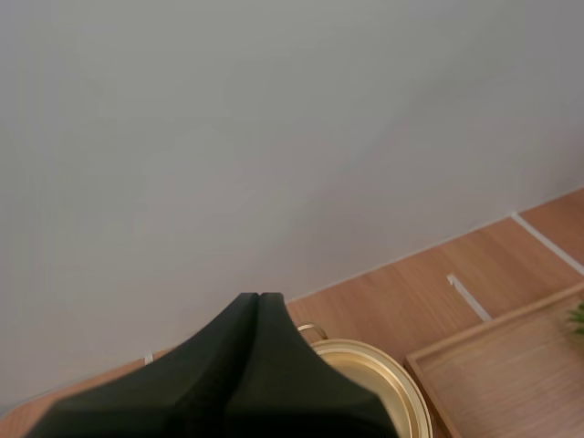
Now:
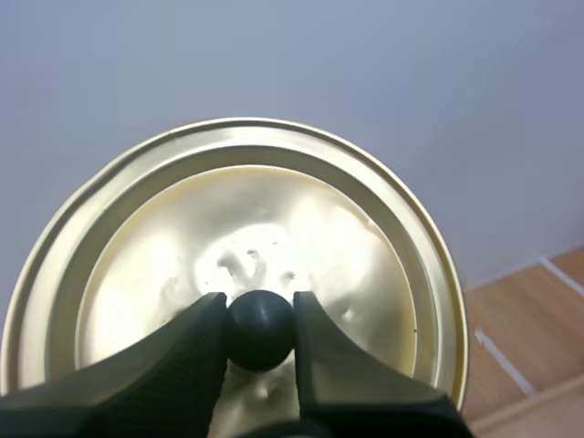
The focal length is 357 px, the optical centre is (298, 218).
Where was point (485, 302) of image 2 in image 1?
[459, 251]
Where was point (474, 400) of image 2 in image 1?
[442, 327]
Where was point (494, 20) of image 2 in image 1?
[440, 16]
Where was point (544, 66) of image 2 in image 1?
[490, 49]
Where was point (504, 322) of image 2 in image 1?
[473, 267]
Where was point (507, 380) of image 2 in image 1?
[470, 312]
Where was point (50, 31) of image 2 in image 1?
[104, 53]
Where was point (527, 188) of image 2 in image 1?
[489, 151]
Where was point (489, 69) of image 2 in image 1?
[441, 55]
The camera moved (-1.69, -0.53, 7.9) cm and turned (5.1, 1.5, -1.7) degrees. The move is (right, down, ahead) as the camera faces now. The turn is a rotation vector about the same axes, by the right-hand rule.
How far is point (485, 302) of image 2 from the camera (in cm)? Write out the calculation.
Same point in image 1: (459, 251)
Lens distortion: small
With the camera's turn undone = (459, 251) rotated by (-5.1, -1.5, 1.7) degrees = (448, 287)
Shift in x = 448 − 485 = -37 px
Pixels from centre = 448 − 298 = 150 px
Depth = (focal length × move right − pixels from centre × move ahead) / shift = (357 × (-1.69) − 150 × 7.9) / (-37) = (-603.33 − 1185) / (-37) = -1788.33 / (-37) = 48.3 cm
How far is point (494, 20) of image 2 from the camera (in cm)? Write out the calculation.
Same point in image 1: (440, 16)
Lens distortion: small
With the camera's turn undone = (440, 16) rotated by (-5.1, -1.5, 1.7) degrees = (429, 62)
Shift in x = 429 − 494 = -65 px
Pixels from centre = 429 − 298 = 131 px
Depth = (focal length × move right − pixels from centre × move ahead) / shift = (357 × (-1.69) − 131 × 7.9) / (-65) = (-603.33 − 1034.9) / (-65) = -1638.23 / (-65) = 25.2 cm
